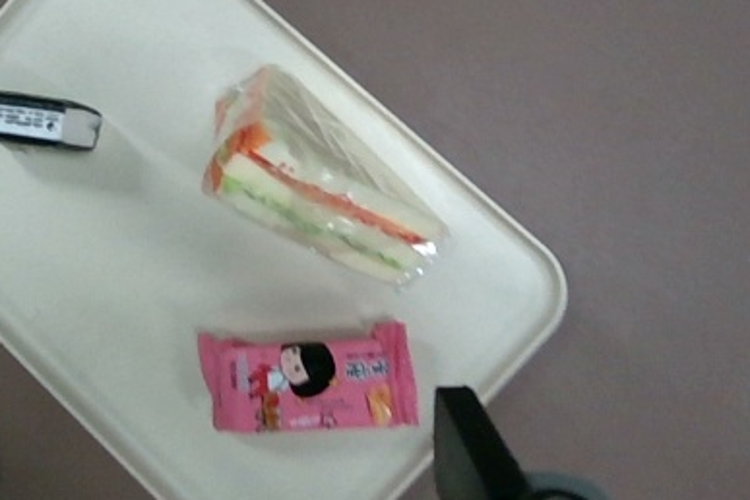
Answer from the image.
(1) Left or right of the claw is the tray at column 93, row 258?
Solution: left
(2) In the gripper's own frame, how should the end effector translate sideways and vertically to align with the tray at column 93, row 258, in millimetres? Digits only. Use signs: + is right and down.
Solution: (-101, 62)
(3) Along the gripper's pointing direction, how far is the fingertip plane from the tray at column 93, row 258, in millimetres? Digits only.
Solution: 309
